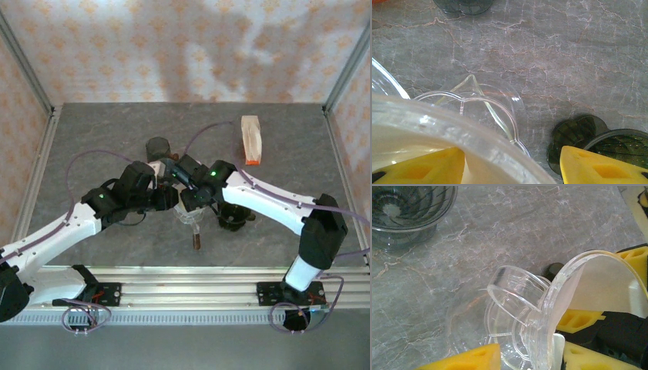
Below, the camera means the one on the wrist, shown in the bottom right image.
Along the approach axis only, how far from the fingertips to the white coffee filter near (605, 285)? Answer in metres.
0.05 m ahead.
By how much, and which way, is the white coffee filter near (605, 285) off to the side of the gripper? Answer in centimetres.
Something like 5 cm right.
